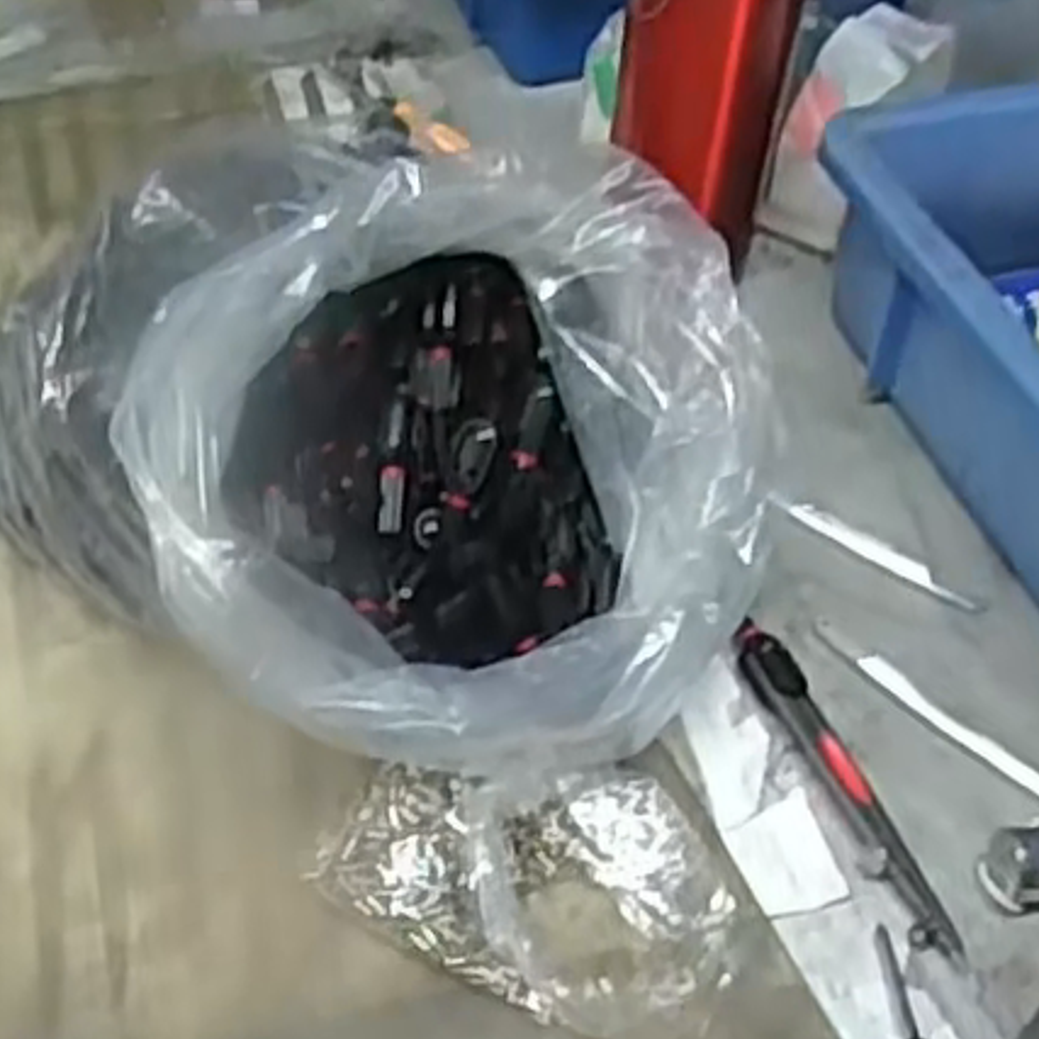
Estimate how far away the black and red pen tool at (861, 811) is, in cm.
43.4
